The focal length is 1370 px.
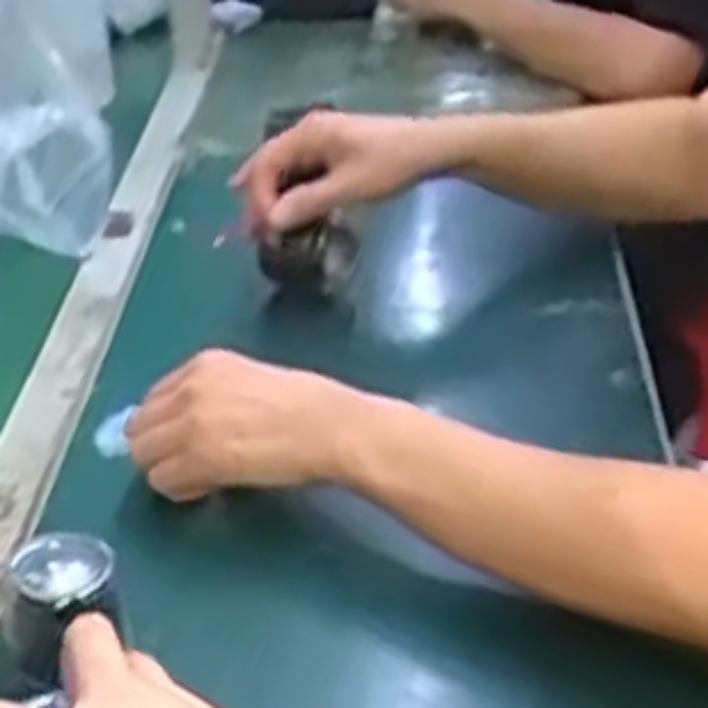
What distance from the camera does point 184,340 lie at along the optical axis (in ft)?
3.559

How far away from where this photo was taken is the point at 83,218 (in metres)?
0.994

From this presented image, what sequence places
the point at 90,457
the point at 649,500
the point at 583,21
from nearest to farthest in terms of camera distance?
the point at 649,500
the point at 90,457
the point at 583,21

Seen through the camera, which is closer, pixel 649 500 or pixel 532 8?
pixel 649 500

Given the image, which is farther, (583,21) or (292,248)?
(583,21)

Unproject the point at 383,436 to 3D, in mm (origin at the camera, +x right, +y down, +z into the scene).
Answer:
(14, 41, 682)

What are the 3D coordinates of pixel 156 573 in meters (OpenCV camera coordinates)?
(-0.104, 0.117, 0.713)

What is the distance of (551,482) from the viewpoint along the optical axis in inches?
24.40

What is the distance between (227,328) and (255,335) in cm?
2.3

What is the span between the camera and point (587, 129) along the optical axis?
101.5 centimetres

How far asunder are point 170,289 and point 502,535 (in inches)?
19.66

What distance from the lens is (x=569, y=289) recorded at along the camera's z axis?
95.4 centimetres

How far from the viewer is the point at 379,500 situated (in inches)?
27.18

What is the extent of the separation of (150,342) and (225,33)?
46.9 centimetres

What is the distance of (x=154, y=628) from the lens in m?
0.704

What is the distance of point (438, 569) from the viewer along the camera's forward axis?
68.7 centimetres

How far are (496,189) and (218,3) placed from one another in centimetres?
49.4

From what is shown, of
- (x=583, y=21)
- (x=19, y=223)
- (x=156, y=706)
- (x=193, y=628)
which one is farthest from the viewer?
(x=583, y=21)

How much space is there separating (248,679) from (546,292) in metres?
0.380

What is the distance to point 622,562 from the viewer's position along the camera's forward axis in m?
0.609

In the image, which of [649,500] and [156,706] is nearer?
[156,706]

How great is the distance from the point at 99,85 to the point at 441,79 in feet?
1.103

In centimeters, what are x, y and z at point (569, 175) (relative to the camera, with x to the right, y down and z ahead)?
(15.7, -13.0, 104.7)
